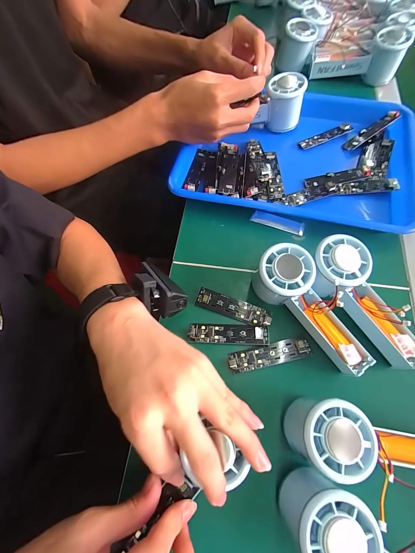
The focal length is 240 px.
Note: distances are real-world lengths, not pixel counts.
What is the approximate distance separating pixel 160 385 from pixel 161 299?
0.322 ft

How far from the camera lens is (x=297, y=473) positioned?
0.699 feet

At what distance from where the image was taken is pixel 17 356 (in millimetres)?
260

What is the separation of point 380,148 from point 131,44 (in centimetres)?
45.7

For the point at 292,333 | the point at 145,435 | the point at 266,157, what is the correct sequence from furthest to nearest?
the point at 266,157 → the point at 292,333 → the point at 145,435

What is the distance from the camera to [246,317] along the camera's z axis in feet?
0.94

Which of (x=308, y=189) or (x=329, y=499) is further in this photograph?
(x=308, y=189)

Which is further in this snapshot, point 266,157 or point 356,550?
point 266,157

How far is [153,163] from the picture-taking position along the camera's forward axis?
0.43 m

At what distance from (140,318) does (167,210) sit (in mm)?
274

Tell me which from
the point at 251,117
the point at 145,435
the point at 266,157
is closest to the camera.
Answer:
the point at 145,435

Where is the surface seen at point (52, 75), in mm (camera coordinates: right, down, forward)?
(-237, -305, 382)

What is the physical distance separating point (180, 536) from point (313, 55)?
0.68 m

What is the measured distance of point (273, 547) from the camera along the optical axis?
20.3 cm

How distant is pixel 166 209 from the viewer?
1.444 ft

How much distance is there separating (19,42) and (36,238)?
26.0cm

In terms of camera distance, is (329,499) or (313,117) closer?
(329,499)

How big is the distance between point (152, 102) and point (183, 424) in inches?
14.50

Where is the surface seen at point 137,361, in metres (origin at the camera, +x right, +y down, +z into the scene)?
(-0.052, 0.063, 0.176)

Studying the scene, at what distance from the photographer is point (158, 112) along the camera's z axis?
1.076 ft

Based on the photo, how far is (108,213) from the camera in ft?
1.42

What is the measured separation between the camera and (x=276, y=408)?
25.2cm

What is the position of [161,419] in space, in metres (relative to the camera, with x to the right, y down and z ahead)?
(-0.030, 0.093, 0.152)
